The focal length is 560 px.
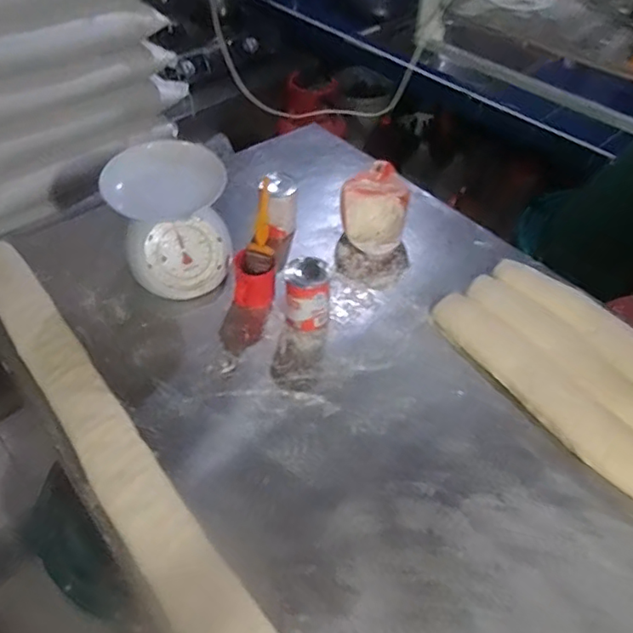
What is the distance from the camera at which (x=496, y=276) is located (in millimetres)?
993

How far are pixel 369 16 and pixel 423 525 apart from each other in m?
1.995

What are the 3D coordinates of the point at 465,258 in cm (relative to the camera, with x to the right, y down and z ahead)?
(28.2, -11.0, 105.1)

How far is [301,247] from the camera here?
107.5 cm

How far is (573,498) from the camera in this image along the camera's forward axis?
0.750m

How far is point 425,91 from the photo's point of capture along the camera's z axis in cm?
236.4

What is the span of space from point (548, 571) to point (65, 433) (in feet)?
2.180

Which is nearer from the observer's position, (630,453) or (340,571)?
(340,571)

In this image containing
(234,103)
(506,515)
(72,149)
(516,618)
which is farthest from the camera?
(234,103)

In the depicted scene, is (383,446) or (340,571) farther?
(383,446)

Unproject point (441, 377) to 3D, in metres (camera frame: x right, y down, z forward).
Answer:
(0.197, 0.096, 0.875)

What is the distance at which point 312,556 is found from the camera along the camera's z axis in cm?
69.5

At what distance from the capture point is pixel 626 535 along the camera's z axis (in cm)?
71.5

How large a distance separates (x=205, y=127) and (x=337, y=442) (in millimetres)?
1533

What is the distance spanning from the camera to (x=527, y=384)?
0.850m

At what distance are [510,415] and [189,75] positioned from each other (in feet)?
5.465

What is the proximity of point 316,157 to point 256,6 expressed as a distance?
1040 mm

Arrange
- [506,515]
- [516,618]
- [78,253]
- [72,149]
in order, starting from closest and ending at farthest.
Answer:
[516,618] → [506,515] → [78,253] → [72,149]

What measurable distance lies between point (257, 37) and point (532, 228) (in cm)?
122.1

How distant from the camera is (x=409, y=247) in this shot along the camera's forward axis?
107.6 centimetres

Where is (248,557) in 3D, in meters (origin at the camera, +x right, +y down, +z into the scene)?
(-0.085, 0.300, 0.692)

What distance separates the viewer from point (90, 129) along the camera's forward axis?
1480 mm

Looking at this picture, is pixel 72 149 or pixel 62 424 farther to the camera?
pixel 72 149
